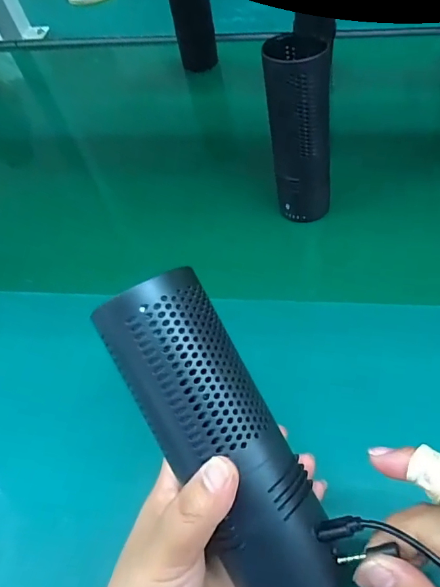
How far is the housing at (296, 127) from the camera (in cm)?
41.4
